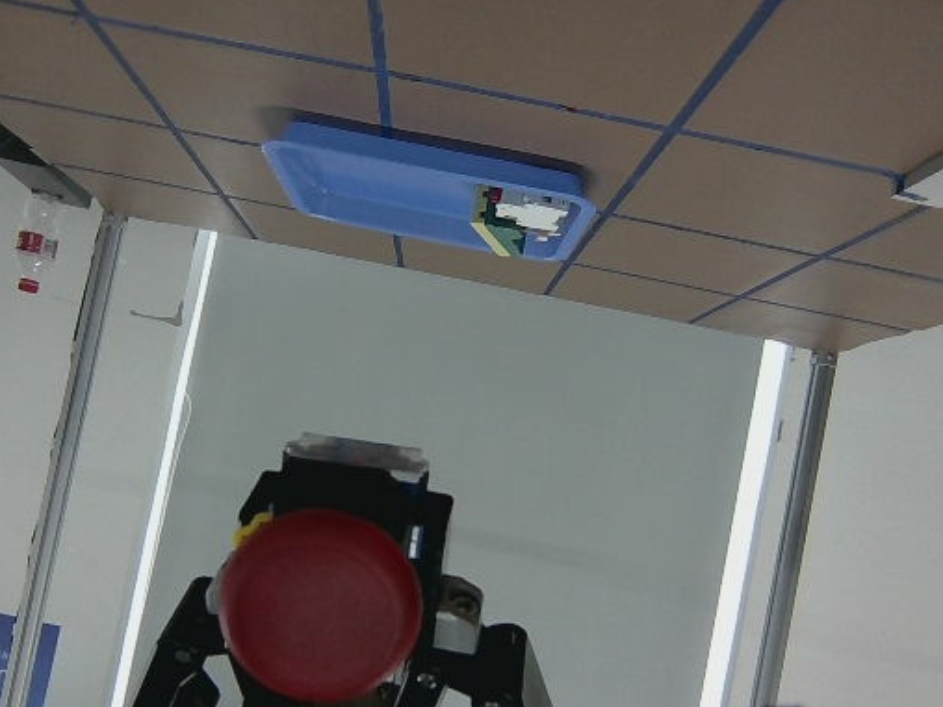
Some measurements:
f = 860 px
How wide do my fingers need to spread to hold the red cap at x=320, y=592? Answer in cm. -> 3.7
